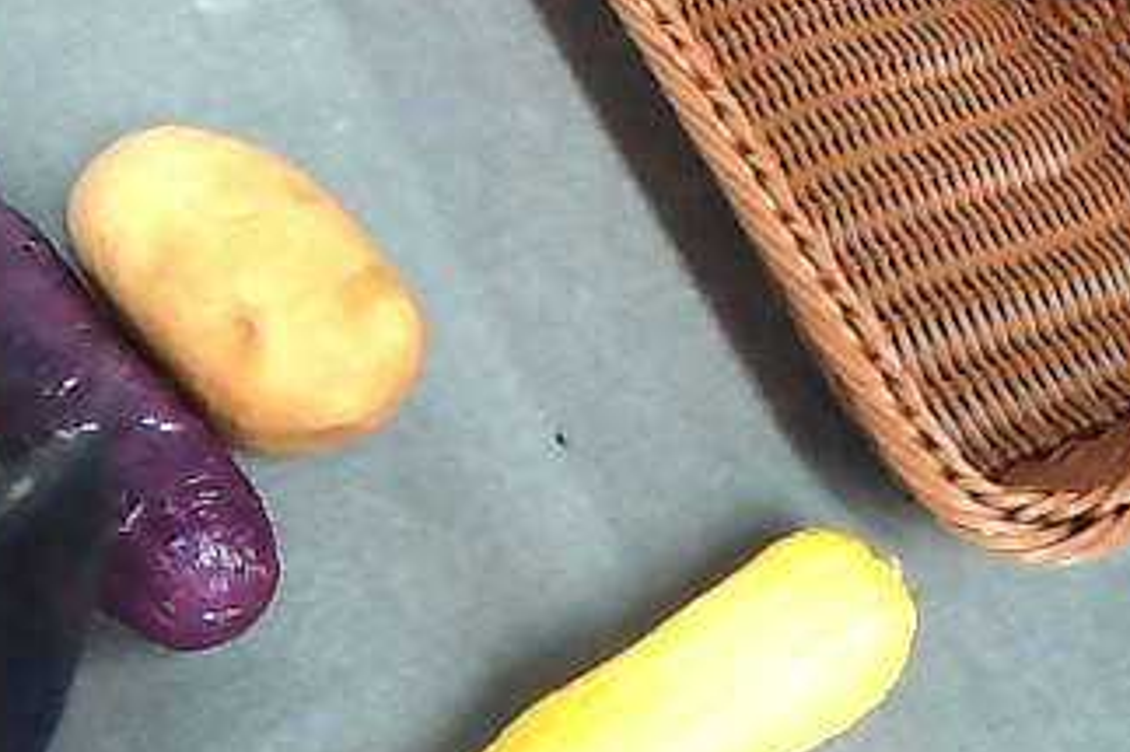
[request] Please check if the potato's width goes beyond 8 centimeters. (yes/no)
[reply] No
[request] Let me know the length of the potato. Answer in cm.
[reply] 9.2 centimeters
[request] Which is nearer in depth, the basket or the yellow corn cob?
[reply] The yellow corn cob
